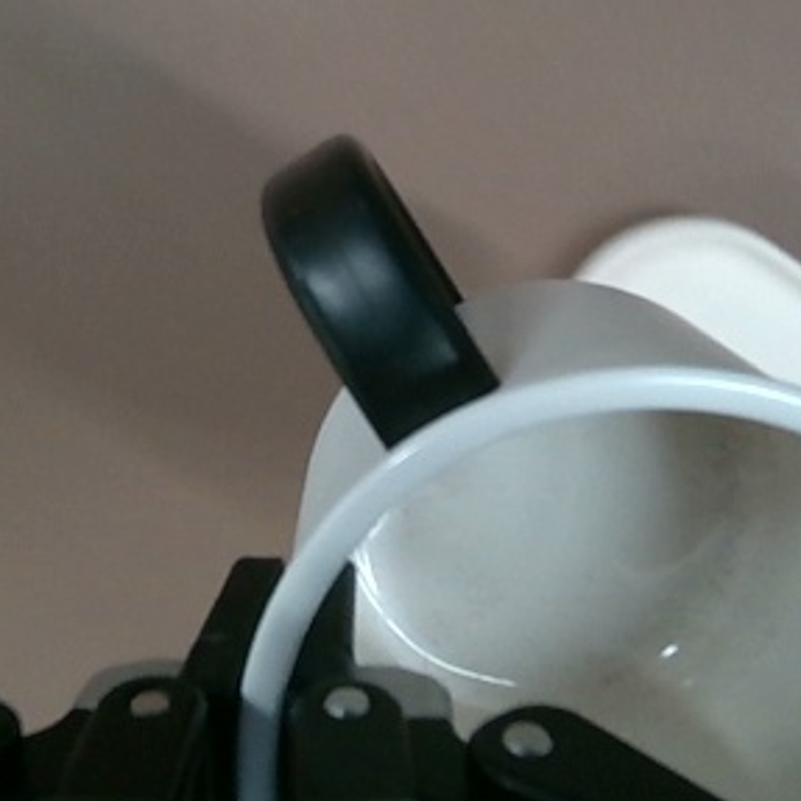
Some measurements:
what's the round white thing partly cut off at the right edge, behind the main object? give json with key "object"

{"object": "white rounded item with a raised rim, possibly a plate or lid"}

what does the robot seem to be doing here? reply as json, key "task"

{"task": "grasping a white mug by its rim, likely to pick it up or place it"}

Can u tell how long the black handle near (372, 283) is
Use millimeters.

35

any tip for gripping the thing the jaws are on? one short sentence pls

Close gently on the rim so it doesn't slip or chip, and keep it level when lifting.

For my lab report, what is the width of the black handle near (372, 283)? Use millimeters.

17

